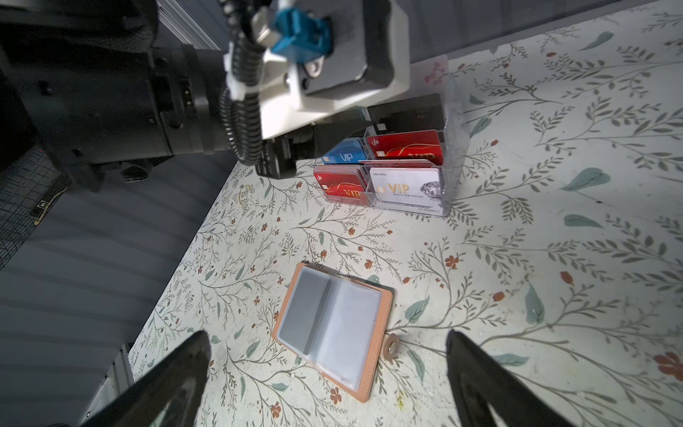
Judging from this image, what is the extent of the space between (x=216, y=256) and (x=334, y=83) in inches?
21.16

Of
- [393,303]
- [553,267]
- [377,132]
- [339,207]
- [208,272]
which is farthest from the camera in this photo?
[208,272]

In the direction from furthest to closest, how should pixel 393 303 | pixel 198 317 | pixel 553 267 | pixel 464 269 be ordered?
pixel 198 317, pixel 393 303, pixel 464 269, pixel 553 267

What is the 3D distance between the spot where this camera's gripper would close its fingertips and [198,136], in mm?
130

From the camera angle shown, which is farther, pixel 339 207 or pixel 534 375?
pixel 339 207

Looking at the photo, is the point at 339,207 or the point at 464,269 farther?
the point at 339,207

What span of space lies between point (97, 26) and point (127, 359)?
0.722 meters

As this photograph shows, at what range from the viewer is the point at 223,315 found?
1.411 feet

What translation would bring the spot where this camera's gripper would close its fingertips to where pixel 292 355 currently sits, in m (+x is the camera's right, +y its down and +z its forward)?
(-0.046, 0.128, 0.216)

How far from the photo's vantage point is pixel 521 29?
35.2 cm

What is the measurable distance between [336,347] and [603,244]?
0.255 m

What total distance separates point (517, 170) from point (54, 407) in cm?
97.6

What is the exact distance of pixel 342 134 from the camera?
185mm

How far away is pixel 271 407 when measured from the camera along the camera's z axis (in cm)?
29.4

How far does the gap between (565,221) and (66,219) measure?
836 mm

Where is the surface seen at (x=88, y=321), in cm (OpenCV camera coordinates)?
(-56.4, 24.9, 56.1)

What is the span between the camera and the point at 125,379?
53.4 cm

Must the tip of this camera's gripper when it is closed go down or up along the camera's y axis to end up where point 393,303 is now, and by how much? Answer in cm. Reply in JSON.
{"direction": "down", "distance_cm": 4.8}

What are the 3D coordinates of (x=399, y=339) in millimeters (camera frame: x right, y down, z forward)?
(71, 124, 243)

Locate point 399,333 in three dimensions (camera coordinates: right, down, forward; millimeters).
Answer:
(73, 121, 248)

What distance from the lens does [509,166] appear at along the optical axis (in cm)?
25.8

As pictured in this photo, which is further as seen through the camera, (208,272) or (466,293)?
(208,272)

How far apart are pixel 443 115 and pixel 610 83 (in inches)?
6.59

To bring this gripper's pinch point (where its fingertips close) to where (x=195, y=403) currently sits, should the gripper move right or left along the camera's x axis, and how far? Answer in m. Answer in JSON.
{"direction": "left", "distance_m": 0.044}

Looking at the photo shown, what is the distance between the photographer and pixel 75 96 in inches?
4.46

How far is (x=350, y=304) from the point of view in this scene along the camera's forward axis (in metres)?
0.285

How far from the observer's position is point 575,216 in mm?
208
